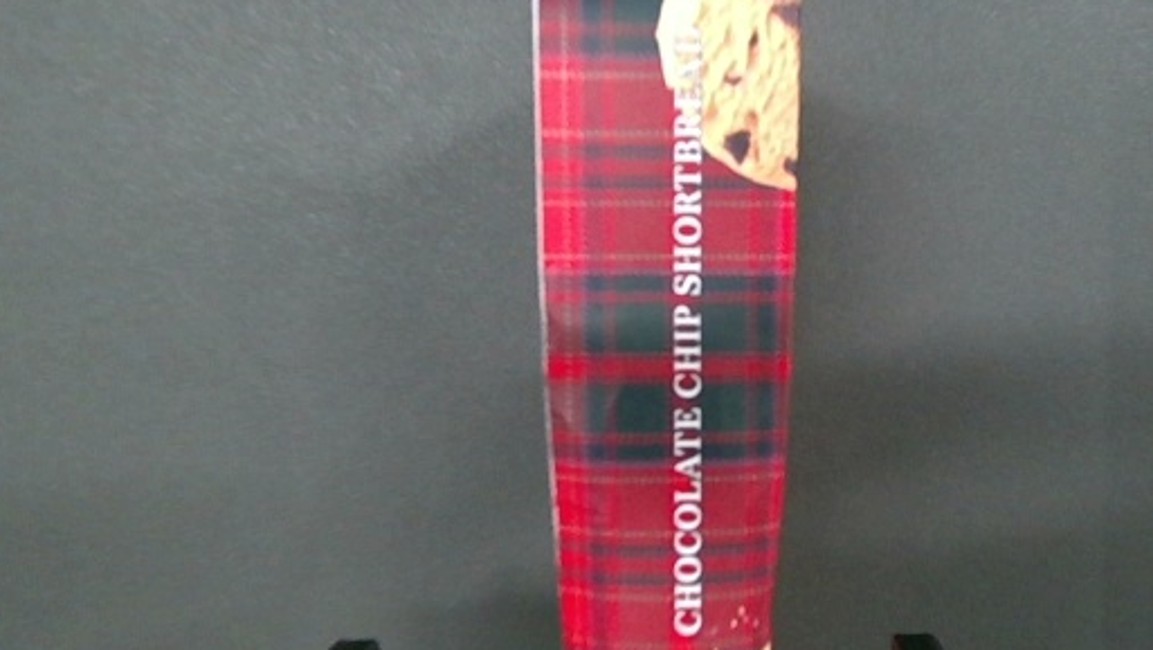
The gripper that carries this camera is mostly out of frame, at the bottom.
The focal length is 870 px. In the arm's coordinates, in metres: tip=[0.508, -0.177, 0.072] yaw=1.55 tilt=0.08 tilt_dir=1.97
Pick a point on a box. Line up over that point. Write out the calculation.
Box: at (668, 459)
Going straight down, the gripper lands at: (629, 639)
Error right in the image ≈ 0.006 m
Error up in the image ≈ 0.040 m
Image right, in the arm's axes = (cos(yaw), sin(yaw)) = (cos(1.55), sin(1.55)) = (0.021, 1.000)
Image up, in the arm's axes = (-sin(yaw), cos(yaw)) = (-1.000, 0.021)
Move = error right × image right + error up × image up = 0.006 × (0.021, 1.000) + 0.040 × (-1.000, 0.021) = (-0.040, 0.007) m
Target = tip + move = (0.508, -0.177) + (-0.040, 0.007) = (0.468, -0.170) m
Length of the move = √((-0.040)² + 0.007²) = 0.041 m
Lined up before moving (within 0.02 m)? 0.041 ≥ 0.02, so no
